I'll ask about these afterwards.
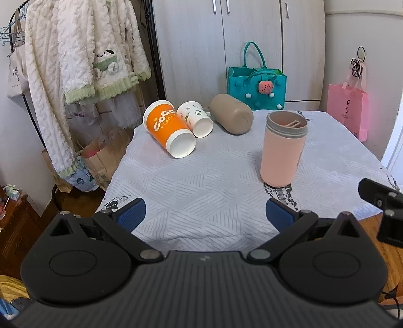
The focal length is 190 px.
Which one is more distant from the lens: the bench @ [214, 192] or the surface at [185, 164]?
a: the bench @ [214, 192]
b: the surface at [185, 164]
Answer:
b
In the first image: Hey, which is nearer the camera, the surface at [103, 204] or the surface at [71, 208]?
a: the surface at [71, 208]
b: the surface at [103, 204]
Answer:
b
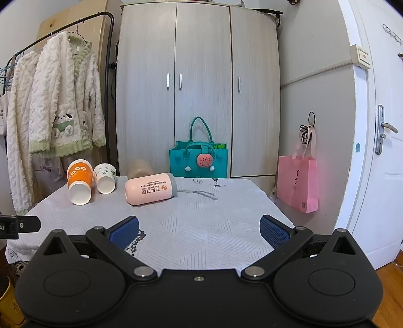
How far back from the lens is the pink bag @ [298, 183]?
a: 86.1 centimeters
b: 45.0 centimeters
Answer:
a
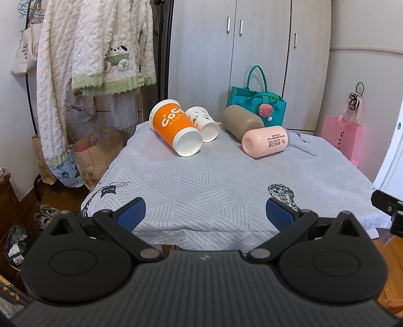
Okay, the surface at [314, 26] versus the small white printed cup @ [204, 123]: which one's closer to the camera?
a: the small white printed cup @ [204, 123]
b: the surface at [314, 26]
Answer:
a
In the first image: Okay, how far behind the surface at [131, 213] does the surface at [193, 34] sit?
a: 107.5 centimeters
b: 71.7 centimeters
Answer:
b
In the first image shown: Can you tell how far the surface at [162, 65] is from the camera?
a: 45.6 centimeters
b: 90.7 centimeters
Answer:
b
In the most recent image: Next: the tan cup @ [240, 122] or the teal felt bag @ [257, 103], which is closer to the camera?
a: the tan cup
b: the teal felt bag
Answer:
a
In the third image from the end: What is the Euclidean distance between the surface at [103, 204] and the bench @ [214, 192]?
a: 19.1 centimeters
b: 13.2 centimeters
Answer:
a
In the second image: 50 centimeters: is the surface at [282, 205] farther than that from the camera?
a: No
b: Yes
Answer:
b
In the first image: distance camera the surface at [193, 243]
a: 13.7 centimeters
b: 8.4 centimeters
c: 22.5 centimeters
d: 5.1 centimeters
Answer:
c
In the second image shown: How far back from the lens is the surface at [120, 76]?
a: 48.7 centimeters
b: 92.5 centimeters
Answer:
b
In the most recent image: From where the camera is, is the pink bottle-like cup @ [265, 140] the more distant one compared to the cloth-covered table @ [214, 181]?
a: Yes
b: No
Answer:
a
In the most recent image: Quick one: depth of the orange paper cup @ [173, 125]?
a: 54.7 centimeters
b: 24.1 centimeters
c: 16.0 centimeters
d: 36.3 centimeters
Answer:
d
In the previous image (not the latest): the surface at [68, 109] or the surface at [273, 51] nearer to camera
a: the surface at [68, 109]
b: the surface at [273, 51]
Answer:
a
